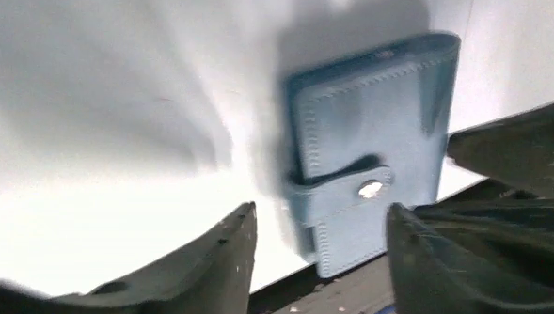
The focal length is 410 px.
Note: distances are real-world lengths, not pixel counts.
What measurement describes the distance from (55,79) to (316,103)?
7.7 cm

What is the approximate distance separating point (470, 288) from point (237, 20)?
0.332 feet

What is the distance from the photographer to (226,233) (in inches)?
4.52

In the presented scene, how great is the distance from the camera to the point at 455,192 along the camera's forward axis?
23.8 cm

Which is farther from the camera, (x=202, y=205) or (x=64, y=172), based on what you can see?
(x=202, y=205)

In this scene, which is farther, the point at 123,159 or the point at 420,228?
the point at 123,159

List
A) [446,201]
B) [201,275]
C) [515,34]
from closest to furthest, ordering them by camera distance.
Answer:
[201,275] < [515,34] < [446,201]

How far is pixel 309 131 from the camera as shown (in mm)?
145

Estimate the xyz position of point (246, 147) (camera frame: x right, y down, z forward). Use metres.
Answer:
(-0.011, -0.004, 0.156)

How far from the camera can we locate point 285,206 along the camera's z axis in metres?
0.181

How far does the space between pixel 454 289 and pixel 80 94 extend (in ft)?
0.364

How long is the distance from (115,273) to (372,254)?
11.8 centimetres

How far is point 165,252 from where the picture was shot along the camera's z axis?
0.165 meters

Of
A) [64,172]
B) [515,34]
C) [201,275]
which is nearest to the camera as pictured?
[201,275]

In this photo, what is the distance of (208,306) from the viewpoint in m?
0.091

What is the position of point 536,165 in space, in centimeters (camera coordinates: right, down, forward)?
(9.9, 0.3, 14.3)

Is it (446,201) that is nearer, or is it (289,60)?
(289,60)

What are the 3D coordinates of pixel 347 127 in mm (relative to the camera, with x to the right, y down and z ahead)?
(27, -11, 151)

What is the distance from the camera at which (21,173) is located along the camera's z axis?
5.02 inches

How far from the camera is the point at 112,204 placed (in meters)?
0.145

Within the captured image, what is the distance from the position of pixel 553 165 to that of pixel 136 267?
0.535 ft

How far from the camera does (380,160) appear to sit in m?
0.167
